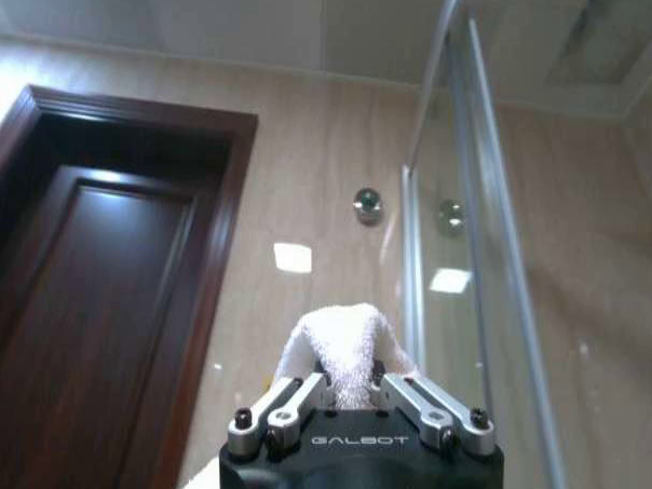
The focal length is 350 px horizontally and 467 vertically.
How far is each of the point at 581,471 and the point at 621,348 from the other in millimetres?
313

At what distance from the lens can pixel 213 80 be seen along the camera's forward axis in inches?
52.83

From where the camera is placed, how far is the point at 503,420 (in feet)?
1.431

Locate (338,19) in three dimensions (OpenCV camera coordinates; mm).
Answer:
(42, -590, 1227)

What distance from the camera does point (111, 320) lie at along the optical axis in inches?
40.02

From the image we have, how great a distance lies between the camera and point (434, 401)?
0.472 feet

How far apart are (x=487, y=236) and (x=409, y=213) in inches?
19.94

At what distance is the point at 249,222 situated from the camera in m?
1.066

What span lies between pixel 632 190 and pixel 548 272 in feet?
1.399

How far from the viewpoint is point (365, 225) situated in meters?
1.079

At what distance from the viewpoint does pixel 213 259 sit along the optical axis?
0.988 metres

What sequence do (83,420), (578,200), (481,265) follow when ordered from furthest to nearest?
1. (578,200)
2. (83,420)
3. (481,265)

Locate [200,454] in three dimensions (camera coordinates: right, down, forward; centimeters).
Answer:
(-28.8, 36.1, 78.4)

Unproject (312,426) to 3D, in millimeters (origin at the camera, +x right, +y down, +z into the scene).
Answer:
(-5, 54, 136)

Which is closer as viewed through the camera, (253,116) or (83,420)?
(83,420)

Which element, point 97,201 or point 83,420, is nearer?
point 83,420

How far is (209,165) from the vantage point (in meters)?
1.262

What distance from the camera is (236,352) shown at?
89.3 cm

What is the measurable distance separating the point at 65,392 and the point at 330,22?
3.876ft

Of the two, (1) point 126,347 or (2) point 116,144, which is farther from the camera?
(2) point 116,144

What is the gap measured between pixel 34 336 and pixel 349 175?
3.282ft

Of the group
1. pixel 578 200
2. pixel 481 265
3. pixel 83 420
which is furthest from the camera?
pixel 578 200

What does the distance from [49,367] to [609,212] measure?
5.710 feet
